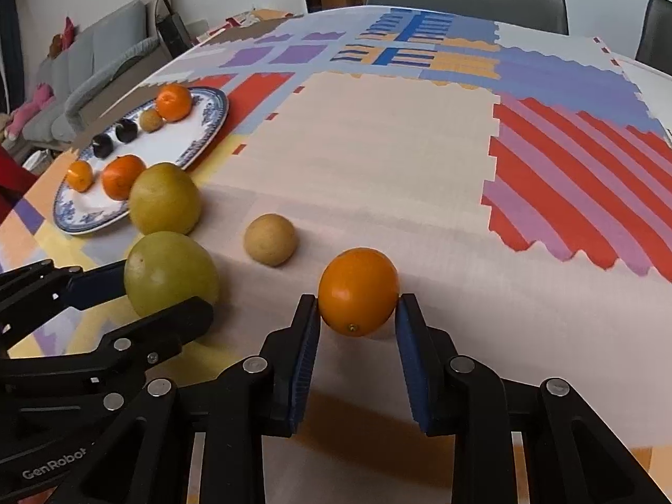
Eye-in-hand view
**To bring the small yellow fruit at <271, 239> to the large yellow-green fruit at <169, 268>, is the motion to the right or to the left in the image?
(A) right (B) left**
B

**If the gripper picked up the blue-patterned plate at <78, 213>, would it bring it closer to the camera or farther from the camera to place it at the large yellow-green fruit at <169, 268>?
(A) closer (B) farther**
A

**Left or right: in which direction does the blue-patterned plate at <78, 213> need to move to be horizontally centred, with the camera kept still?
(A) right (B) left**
A

